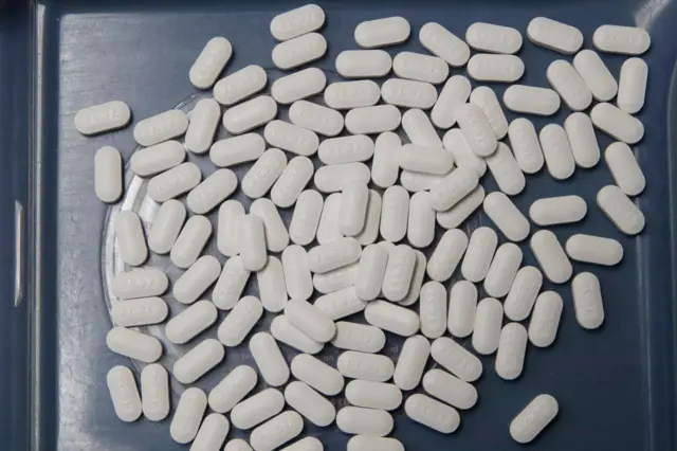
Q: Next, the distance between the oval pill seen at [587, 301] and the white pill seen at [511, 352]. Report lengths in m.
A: 0.024
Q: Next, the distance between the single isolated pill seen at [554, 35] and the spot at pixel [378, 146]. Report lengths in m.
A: 0.055
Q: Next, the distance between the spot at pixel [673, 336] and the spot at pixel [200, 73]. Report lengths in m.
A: 0.143
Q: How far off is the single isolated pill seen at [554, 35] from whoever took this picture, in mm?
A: 364
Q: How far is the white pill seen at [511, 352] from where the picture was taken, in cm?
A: 35.9
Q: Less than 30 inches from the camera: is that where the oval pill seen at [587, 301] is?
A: Yes
